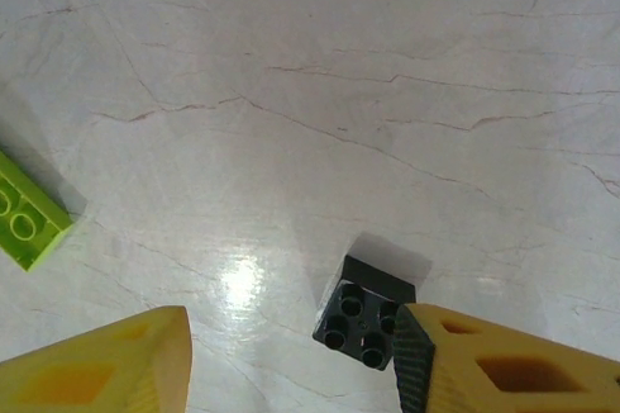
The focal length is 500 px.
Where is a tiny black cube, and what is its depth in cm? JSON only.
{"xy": [367, 312], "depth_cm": 19.2}
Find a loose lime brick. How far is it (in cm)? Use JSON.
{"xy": [1, 198], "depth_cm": 23.1}
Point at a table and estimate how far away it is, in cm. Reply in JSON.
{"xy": [392, 29], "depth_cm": 18.4}
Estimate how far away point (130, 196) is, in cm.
22.3
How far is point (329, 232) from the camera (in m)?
0.208
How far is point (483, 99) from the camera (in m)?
0.184
